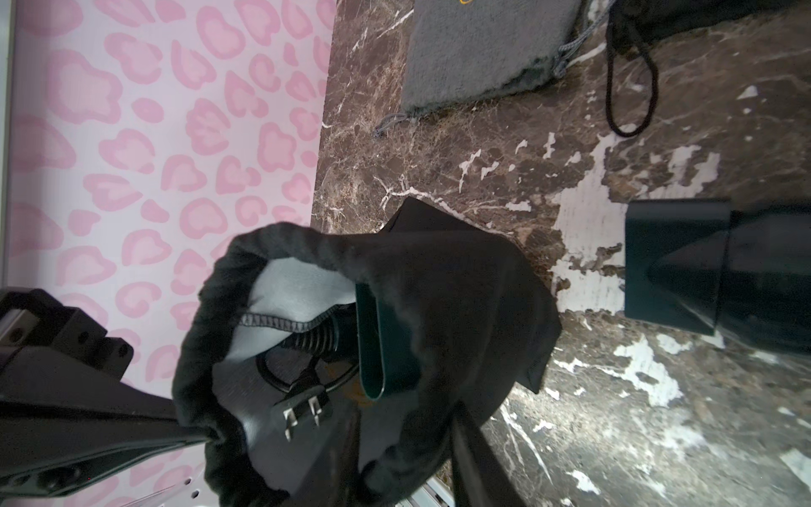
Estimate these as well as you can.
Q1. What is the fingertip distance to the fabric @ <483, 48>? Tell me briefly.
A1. Distance is 31.1 cm.

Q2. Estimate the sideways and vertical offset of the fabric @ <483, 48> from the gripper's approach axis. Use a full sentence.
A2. The gripper should go 7.6 cm to the right and 13.2 cm up.

